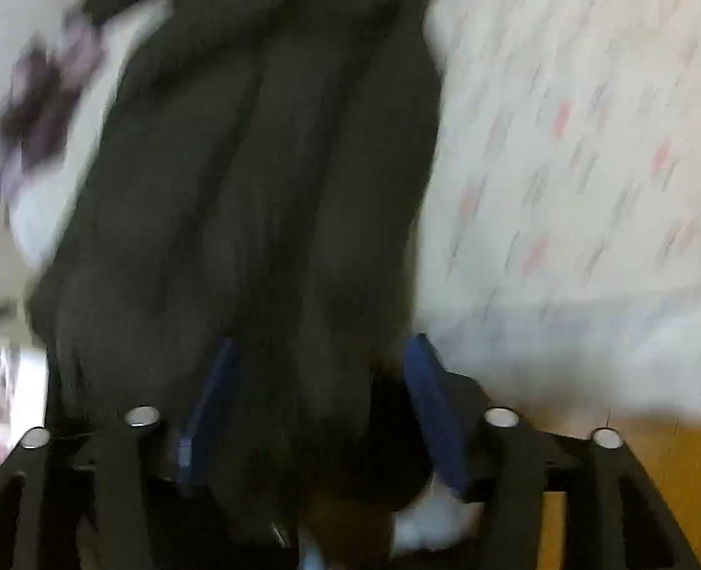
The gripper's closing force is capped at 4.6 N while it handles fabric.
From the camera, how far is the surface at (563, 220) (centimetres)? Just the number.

17.5

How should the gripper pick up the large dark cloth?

Pinch a fold gently and lift slowly.

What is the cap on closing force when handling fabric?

4.6 N

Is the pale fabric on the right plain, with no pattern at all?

No, it has small marks.

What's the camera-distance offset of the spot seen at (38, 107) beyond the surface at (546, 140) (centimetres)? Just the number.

30.3

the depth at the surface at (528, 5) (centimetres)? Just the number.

21.2

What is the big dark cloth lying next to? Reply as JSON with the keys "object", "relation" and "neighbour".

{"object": "dark cloth", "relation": "next to", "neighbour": "pale fabric with small red and grey marks"}

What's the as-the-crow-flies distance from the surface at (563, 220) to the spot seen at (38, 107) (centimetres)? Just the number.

83.0

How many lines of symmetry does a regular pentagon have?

A regular pentagon has five lines of symmetry.

